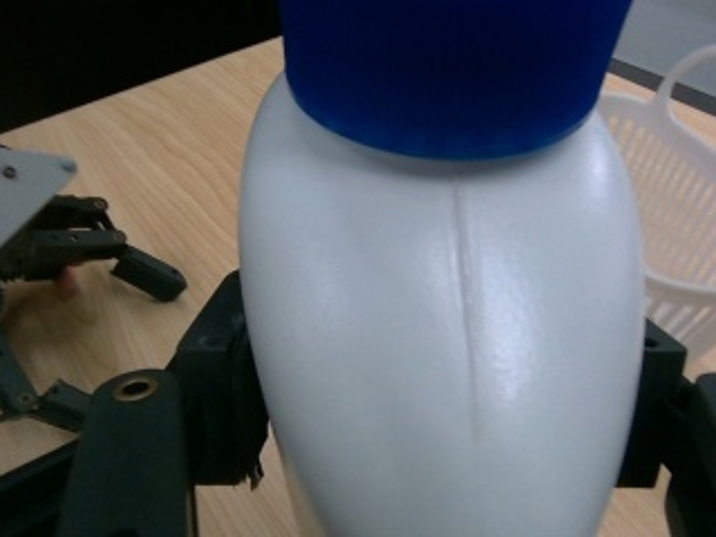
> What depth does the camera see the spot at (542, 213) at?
6.3 centimeters
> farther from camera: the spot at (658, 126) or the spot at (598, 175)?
the spot at (658, 126)
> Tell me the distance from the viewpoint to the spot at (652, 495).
22.0 centimeters
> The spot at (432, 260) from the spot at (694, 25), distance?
172.9 centimeters
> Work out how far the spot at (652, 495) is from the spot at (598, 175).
21.7 centimeters
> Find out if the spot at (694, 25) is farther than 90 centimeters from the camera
yep
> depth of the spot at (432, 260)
5.9 centimeters
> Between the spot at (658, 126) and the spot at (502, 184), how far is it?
25.5 centimeters
